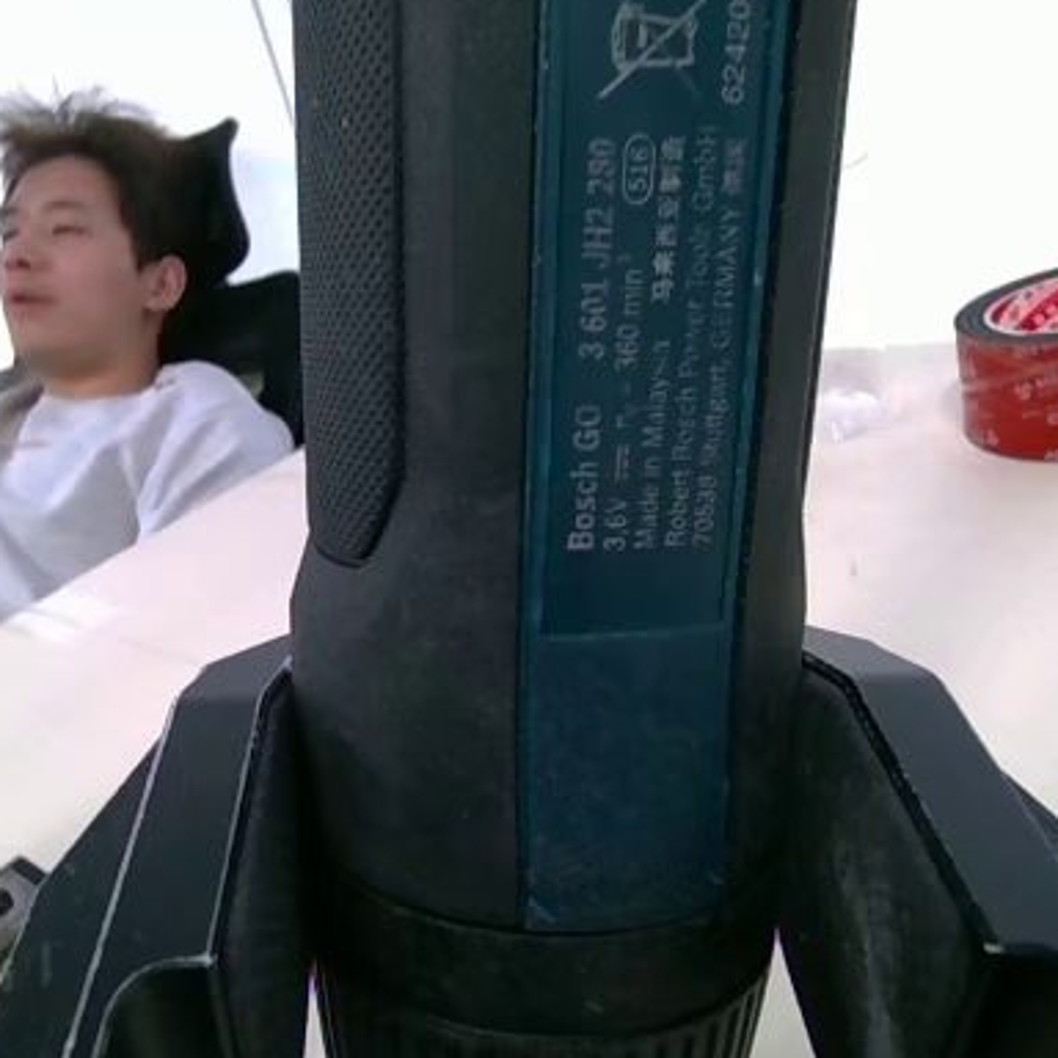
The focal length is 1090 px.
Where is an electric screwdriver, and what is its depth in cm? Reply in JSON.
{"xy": [566, 213], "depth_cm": 6.0}
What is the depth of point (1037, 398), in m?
0.421
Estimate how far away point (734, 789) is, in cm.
7.2
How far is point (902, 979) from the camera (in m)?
0.064
